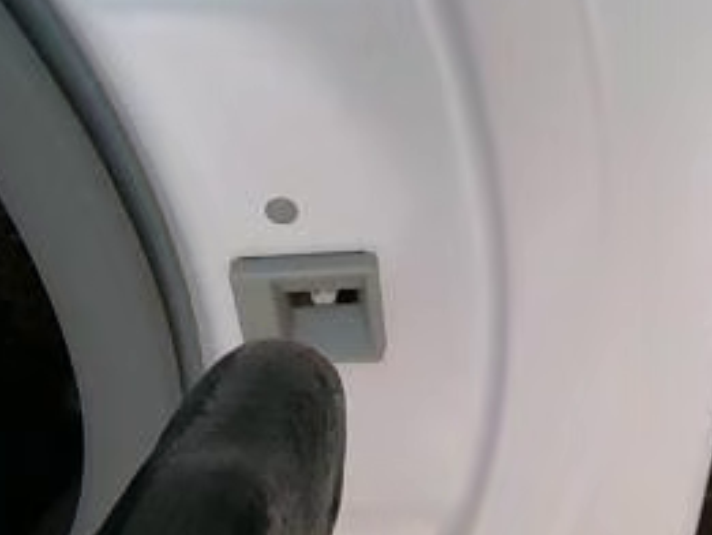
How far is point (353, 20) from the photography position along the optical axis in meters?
0.18

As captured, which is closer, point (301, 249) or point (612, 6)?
point (612, 6)

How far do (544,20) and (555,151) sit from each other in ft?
0.08

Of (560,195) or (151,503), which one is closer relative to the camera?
(151,503)

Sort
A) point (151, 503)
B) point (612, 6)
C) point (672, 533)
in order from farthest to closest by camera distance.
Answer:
point (672, 533), point (612, 6), point (151, 503)

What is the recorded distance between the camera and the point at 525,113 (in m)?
0.19

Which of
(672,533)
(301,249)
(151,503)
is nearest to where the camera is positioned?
(151,503)

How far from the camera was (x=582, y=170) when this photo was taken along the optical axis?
194 millimetres

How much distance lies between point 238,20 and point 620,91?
0.208ft

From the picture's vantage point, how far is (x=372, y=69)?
0.18m

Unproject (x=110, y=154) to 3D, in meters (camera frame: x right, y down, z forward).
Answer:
(-0.043, -0.019, 0.199)

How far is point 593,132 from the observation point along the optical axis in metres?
0.19

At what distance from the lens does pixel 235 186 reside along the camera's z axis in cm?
20.1

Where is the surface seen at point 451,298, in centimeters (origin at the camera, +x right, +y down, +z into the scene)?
(1.8, 0.6, 21.3)

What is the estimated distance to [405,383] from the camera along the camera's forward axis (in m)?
0.23

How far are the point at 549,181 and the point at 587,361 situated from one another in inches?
1.80

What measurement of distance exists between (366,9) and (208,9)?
2.5cm

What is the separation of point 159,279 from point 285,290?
0.02 meters

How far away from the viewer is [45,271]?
219 millimetres

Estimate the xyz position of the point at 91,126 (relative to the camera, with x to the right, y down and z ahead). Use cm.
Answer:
(-4.5, -2.4, 19.7)

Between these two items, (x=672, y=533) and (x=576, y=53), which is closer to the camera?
(x=576, y=53)

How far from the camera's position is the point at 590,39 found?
0.18m

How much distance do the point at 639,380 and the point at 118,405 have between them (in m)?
0.11
